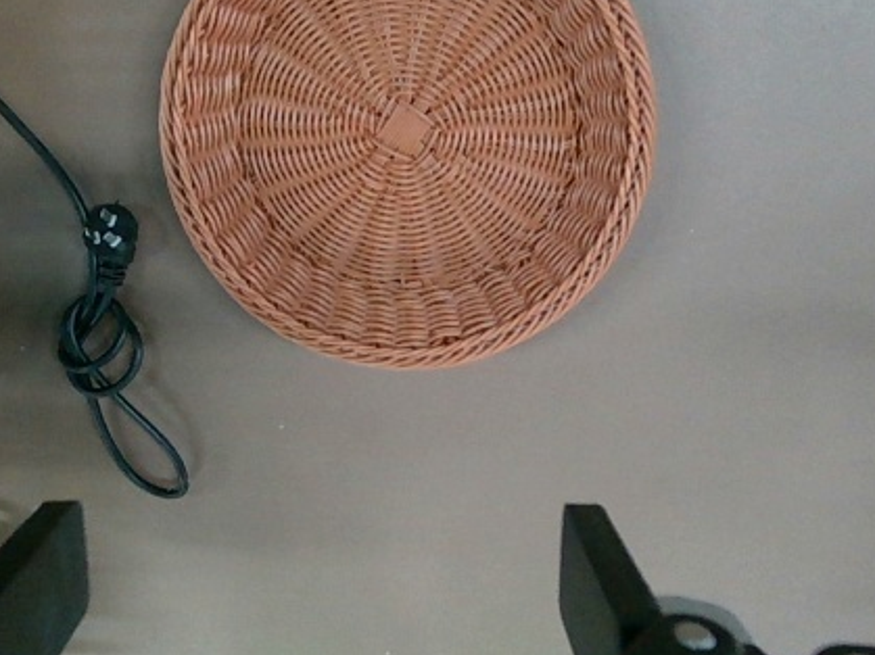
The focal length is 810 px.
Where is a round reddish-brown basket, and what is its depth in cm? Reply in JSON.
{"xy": [410, 84], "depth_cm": 50.7}
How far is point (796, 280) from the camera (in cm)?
53.9
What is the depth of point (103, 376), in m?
0.576
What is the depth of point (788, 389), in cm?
56.1
